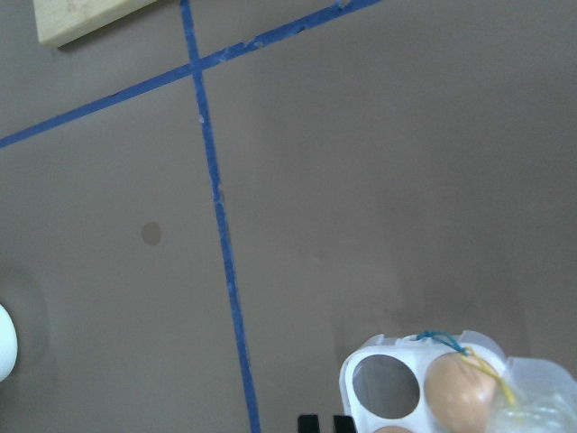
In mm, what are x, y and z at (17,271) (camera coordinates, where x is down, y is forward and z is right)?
(63, 472, -309)

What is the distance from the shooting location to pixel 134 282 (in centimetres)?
39.5

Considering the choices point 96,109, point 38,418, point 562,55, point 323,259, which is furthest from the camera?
point 38,418

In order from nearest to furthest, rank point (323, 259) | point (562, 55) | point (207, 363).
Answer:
point (562, 55), point (323, 259), point (207, 363)

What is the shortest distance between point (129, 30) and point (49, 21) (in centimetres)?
9.3

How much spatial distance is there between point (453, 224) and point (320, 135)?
113mm

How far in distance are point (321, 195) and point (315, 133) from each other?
47 millimetres

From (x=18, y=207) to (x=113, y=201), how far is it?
14.7 cm

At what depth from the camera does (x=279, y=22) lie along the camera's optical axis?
1.052 feet

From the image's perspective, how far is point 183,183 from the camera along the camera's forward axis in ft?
1.20

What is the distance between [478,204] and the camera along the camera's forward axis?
26.8cm

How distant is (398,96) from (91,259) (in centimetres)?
32.9

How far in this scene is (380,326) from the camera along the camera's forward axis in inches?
11.72

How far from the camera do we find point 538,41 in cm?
25.0

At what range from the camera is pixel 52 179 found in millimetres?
438

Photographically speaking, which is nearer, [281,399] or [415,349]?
[415,349]

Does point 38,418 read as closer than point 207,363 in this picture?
No

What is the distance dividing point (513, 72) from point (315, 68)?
0.432 ft

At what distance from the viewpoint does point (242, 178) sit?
340 mm

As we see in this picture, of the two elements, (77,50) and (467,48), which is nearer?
(467,48)

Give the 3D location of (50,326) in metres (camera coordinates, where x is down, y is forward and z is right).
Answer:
(0.120, 0.450, -0.258)

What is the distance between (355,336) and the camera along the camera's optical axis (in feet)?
1.00

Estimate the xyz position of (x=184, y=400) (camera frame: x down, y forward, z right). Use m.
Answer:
(0.168, 0.376, -0.095)
